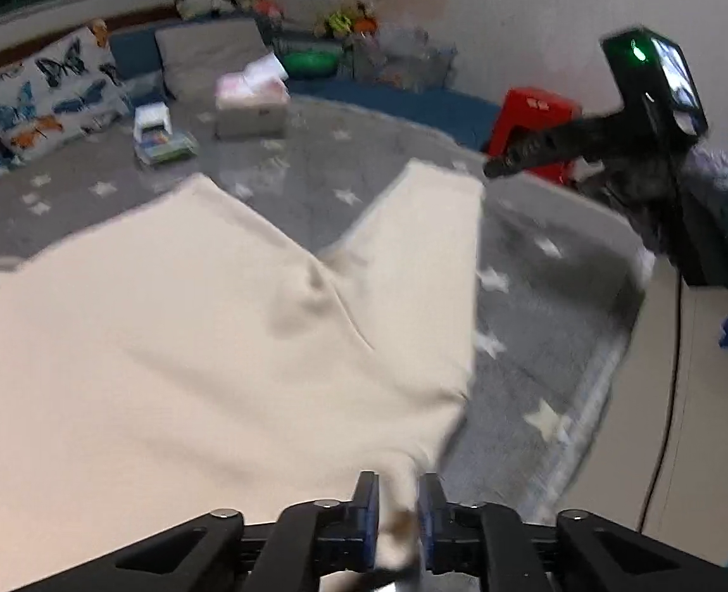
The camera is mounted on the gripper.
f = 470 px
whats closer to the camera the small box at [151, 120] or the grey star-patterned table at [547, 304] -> grey star-patterned table
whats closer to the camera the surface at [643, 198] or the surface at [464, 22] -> surface at [643, 198]
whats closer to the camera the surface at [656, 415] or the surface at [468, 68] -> surface at [656, 415]
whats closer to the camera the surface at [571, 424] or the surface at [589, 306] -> surface at [571, 424]
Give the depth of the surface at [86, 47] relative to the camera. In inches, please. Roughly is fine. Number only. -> 61
